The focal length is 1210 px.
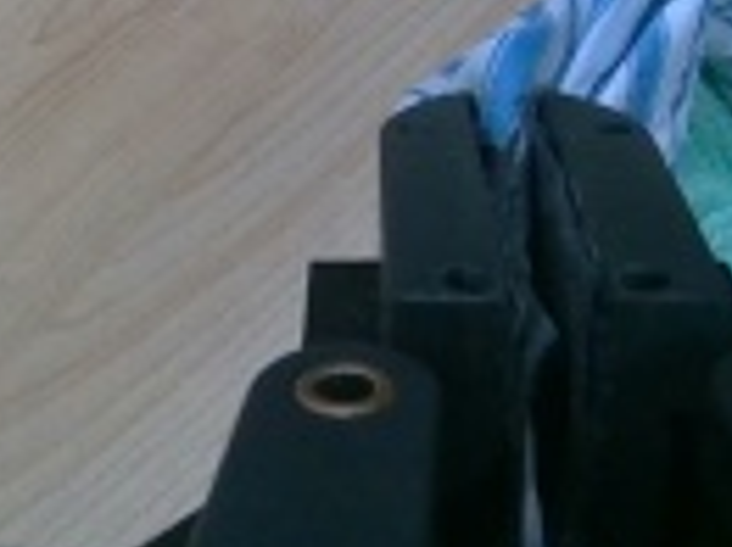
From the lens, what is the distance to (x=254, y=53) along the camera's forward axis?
0.783 feet

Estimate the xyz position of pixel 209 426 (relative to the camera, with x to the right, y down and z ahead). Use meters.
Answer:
(-0.027, 0.026, 0.217)

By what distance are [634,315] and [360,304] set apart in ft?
0.07

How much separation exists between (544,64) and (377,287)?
0.04 meters

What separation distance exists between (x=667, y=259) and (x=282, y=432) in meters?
0.03

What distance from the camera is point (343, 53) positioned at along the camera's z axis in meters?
0.24

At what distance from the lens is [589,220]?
0.08 metres

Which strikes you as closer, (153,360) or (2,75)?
(153,360)

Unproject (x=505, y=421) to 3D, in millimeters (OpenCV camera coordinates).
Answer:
(9, 10, 82)

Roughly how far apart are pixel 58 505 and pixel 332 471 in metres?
0.16

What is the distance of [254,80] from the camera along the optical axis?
23.7 centimetres

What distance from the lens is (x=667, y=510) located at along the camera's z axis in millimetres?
81

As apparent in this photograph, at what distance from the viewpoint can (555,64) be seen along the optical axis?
0.384ft

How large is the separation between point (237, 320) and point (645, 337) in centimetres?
15.1

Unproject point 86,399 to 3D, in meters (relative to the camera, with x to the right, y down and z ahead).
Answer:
(-0.050, 0.022, 0.221)

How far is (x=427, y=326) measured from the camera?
3.15 inches

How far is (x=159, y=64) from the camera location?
9.45 inches

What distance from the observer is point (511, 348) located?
3.22 inches
